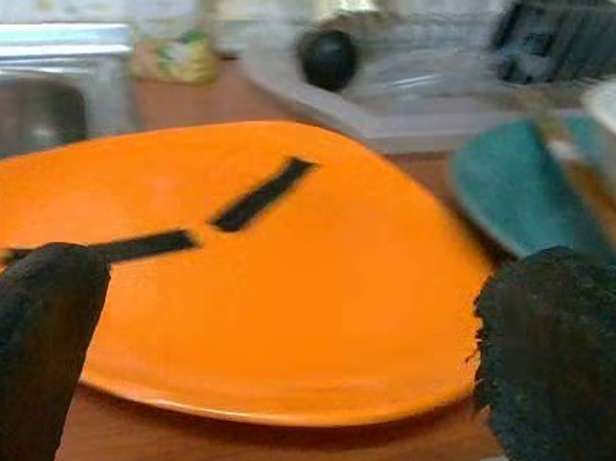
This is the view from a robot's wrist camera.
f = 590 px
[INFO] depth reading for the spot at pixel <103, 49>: 55 centimetres
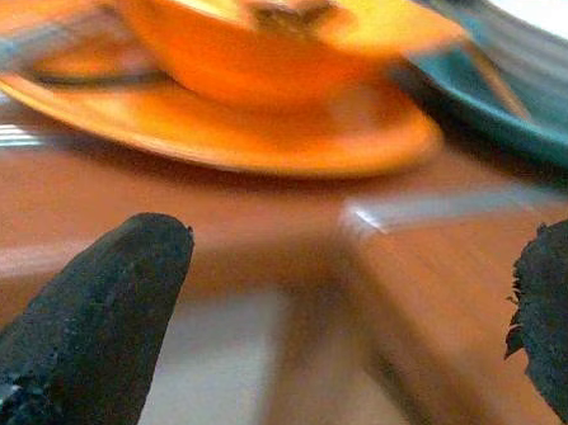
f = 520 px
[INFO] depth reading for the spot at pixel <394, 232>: 20 centimetres
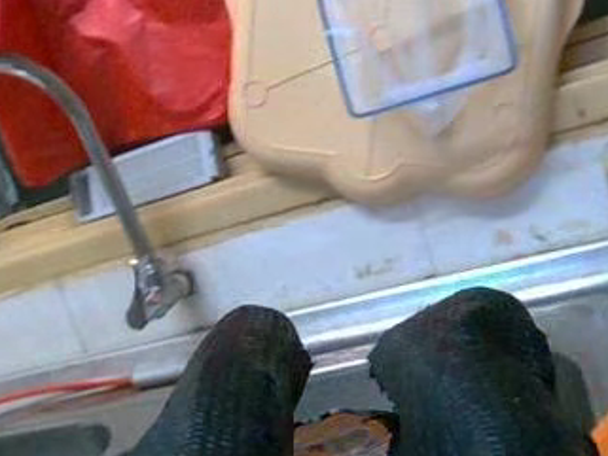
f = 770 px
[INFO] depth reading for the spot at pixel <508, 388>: 7 centimetres
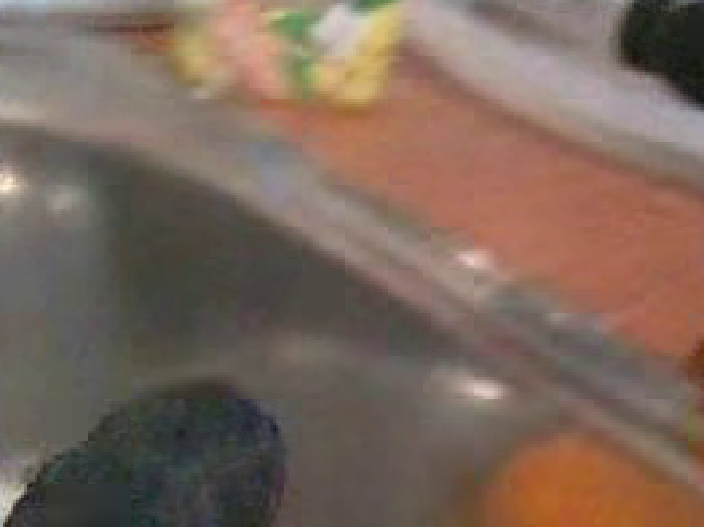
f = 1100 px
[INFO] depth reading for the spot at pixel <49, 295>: 34 centimetres
